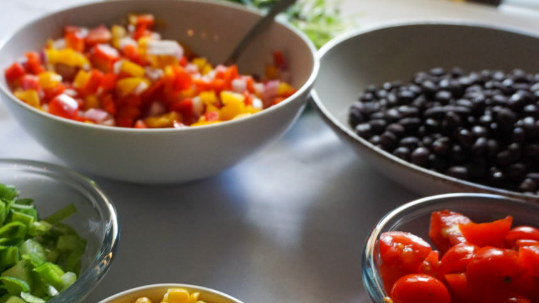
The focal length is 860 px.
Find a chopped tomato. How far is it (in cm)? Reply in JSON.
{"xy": [420, 291], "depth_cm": 34.4}
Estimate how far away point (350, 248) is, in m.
0.444
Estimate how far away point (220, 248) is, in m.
0.441
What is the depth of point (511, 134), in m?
0.448
